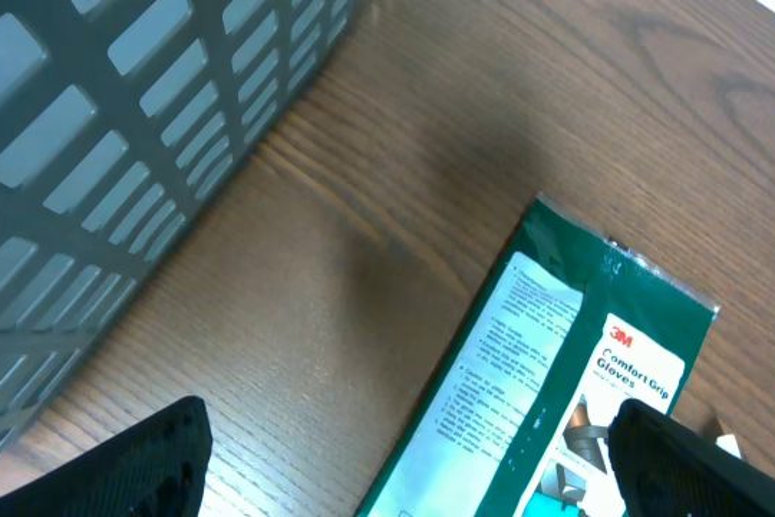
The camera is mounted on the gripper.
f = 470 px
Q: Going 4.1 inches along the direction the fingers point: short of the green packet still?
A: Yes
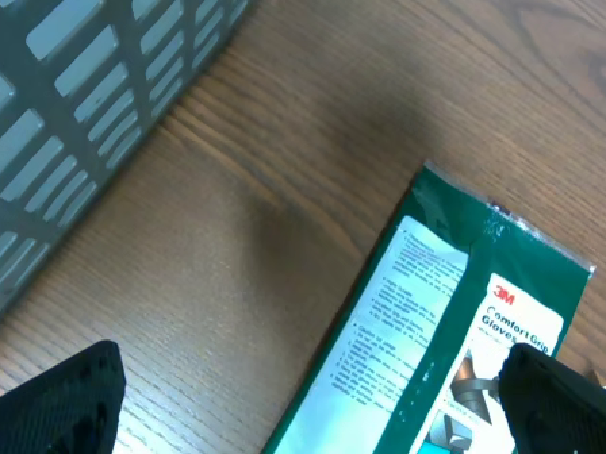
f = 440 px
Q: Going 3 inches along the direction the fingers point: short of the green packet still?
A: Yes
